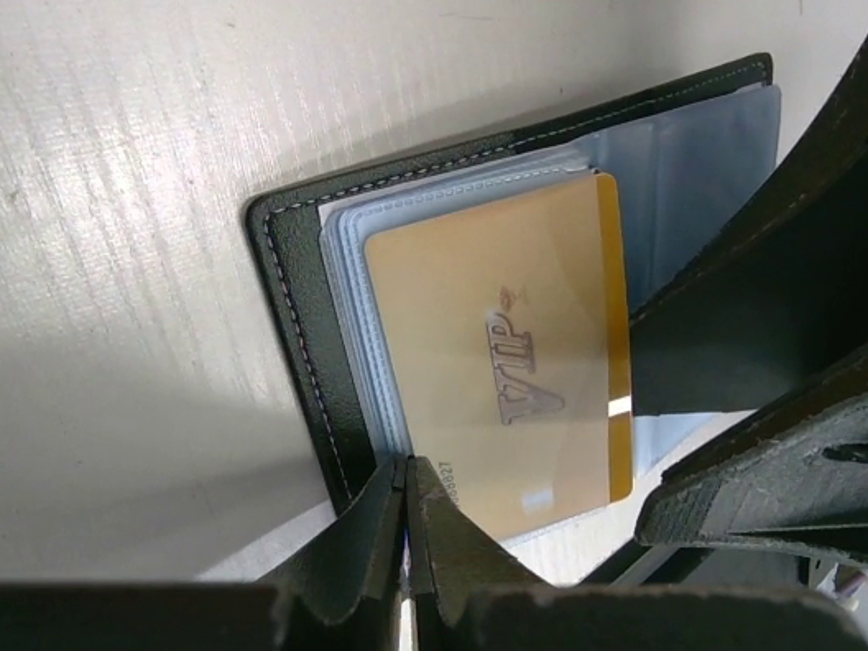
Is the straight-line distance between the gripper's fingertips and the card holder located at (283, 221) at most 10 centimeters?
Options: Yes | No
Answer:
Yes
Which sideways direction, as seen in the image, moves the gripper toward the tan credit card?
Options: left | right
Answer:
right
